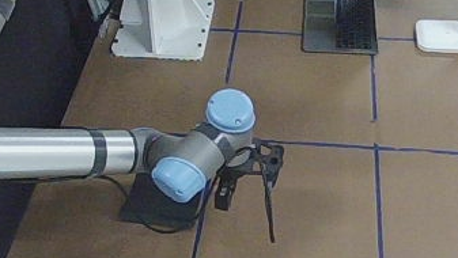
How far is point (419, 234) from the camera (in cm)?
110.5
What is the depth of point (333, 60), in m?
1.41
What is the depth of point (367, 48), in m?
1.44
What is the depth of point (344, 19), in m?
1.50
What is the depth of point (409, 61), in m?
1.41
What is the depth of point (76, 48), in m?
1.56
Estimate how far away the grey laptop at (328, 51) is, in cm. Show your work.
Endpoints: (303, 50), (354, 52)
Physical span ≈ 14.4 cm
Span in pixels = sqrt((354 - 303)^2 + (52 - 50)^2) = 51 px
Focal length ≈ 500 px
Distance = focal length * physical span / span in pixels = 500 * 14.4 / 51 = 141.2 cm
